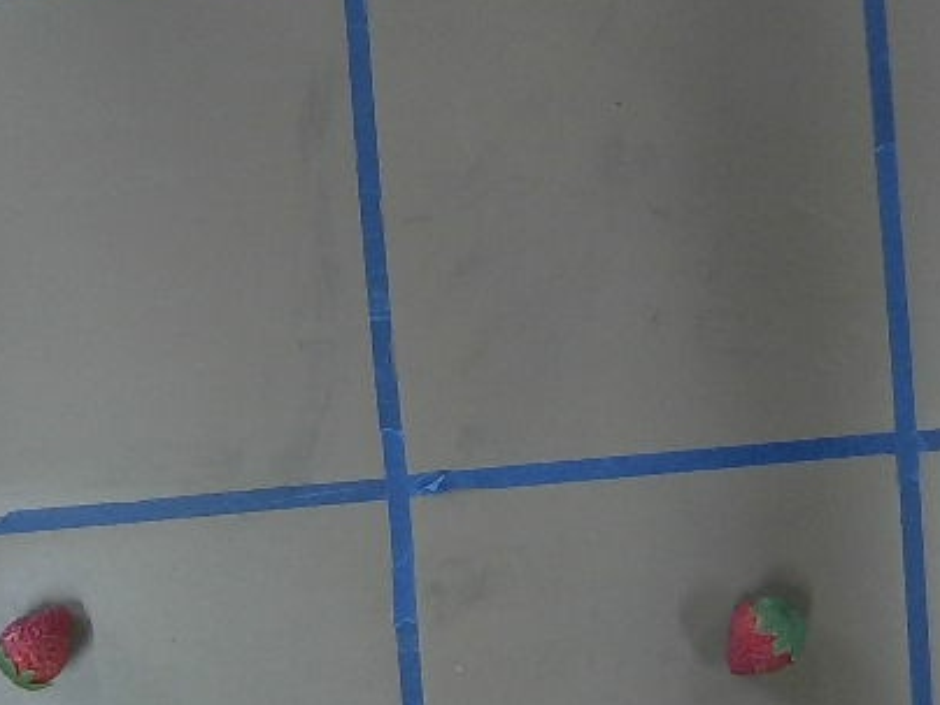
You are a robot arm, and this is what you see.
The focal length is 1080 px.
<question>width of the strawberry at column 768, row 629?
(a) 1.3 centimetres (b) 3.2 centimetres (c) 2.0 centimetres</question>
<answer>b</answer>
